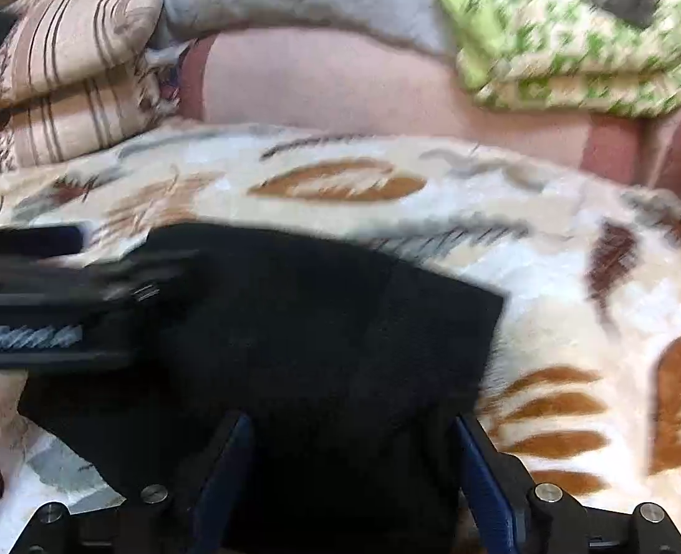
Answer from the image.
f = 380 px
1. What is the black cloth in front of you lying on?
A leaf-patterned blanket
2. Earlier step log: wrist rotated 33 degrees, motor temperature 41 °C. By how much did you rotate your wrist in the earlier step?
I rotated my wrist by 33 degrees.
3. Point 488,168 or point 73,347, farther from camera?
point 488,168
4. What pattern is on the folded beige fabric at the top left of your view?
Dark stripes
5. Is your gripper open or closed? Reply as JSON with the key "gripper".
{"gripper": "open"}
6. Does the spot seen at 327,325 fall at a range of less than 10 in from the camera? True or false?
True
